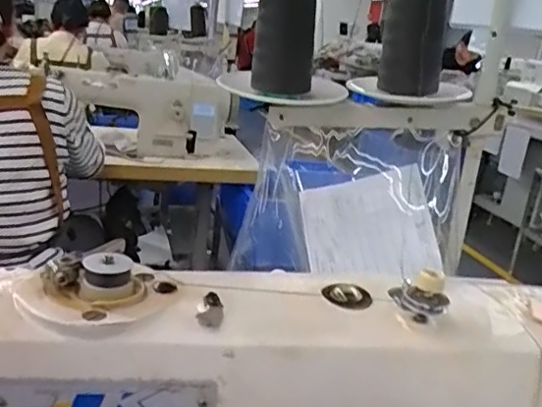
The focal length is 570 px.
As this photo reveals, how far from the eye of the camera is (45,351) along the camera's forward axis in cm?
26.5

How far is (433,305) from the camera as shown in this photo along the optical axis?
314mm

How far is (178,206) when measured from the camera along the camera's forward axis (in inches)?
103.55

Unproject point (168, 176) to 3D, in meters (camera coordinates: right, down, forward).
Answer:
(-0.272, -0.072, 1.507)

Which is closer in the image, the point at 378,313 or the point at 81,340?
the point at 81,340

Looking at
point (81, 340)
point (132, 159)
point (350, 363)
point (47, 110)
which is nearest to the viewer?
point (81, 340)

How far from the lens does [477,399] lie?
0.32 m

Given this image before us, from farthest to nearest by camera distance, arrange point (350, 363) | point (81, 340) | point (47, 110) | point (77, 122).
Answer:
point (77, 122)
point (47, 110)
point (350, 363)
point (81, 340)

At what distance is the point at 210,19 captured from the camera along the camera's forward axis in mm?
1892

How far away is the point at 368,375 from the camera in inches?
11.72

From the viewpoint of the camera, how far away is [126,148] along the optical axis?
5.197 ft

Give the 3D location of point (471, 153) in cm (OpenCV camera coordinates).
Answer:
(21.8, -5.4, 63.2)

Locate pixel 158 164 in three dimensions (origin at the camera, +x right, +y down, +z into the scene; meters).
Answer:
(-0.306, -0.106, 1.551)

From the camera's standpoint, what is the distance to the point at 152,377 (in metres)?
0.28

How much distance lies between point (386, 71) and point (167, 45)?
1488 mm

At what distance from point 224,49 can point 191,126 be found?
0.44 metres

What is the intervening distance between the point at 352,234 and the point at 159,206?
198.2cm

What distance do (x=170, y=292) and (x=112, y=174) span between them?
119.4 cm

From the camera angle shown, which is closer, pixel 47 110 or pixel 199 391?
pixel 199 391

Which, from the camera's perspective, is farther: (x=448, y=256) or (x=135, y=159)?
(x=135, y=159)

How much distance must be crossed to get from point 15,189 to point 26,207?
0.153 feet

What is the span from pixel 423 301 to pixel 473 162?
14.44 inches

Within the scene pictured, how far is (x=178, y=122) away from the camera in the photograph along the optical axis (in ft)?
4.94
